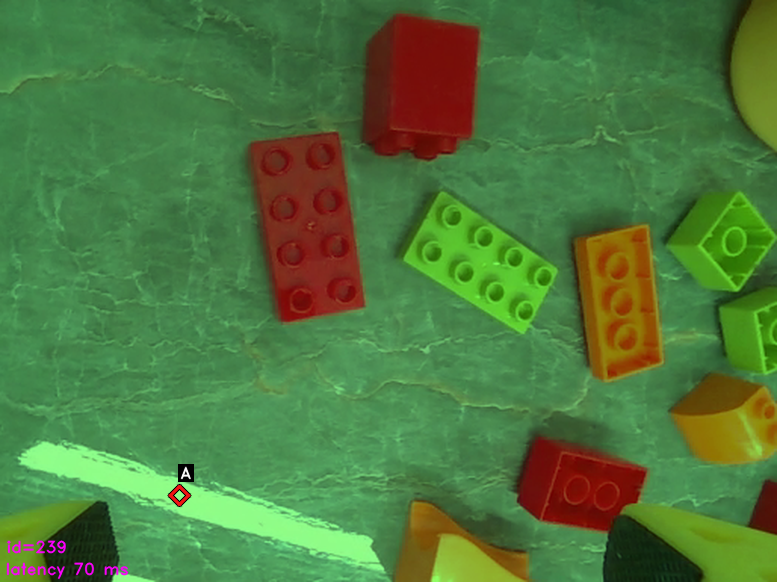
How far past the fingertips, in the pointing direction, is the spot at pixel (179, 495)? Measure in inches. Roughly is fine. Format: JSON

{"answer_in": 4}

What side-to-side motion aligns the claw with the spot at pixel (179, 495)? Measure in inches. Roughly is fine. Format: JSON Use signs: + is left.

{"left_in": 3}

